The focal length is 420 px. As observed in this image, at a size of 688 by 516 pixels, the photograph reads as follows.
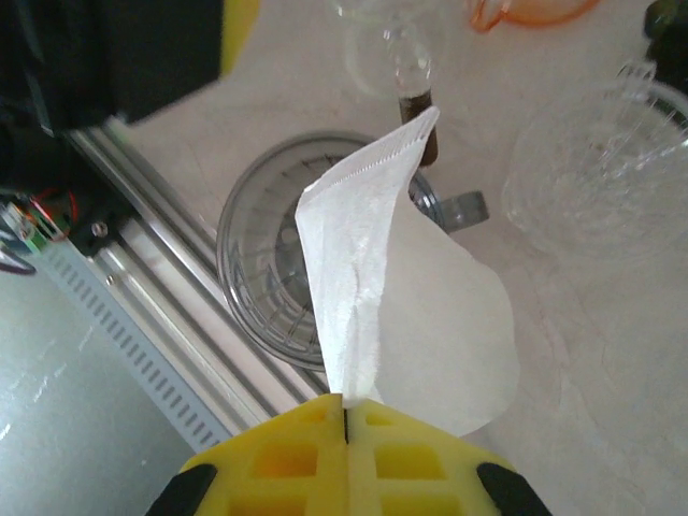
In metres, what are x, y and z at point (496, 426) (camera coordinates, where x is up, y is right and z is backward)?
(-0.132, 0.124, -0.332)

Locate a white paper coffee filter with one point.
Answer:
(403, 280)

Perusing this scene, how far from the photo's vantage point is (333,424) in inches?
3.00

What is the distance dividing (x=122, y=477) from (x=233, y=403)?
147mm

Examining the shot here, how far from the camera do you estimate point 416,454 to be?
0.231ft

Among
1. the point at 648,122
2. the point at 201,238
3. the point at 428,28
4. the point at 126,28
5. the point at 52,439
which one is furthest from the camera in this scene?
the point at 52,439

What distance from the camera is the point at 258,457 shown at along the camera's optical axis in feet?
0.224

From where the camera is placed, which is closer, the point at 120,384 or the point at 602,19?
the point at 602,19

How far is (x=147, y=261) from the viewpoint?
40.3 centimetres

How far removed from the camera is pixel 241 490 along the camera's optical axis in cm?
5.8

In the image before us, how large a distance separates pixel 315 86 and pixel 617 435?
14.37 inches

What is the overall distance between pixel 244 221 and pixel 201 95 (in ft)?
0.803

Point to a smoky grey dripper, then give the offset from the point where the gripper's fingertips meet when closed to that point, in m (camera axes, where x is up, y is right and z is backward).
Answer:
(263, 270), offset (0.030, -0.038, -0.114)

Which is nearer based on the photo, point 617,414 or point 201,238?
point 617,414

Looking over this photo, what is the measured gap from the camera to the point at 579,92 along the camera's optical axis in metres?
0.313

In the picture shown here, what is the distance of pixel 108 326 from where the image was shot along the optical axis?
1.359 ft

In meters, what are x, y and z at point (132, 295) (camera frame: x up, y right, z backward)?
(-0.034, -0.200, -0.407)

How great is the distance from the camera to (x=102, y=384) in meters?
0.416

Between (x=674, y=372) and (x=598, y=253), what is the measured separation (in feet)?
0.330
